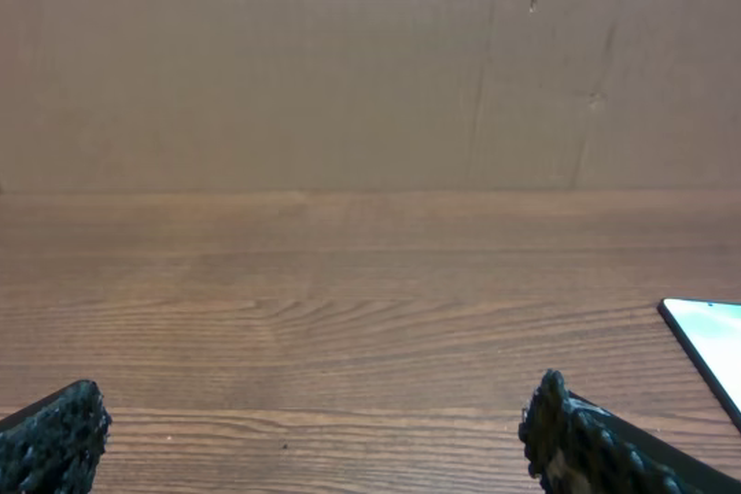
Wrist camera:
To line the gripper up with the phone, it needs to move 30.9 cm right.
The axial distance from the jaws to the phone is 21.3 cm.
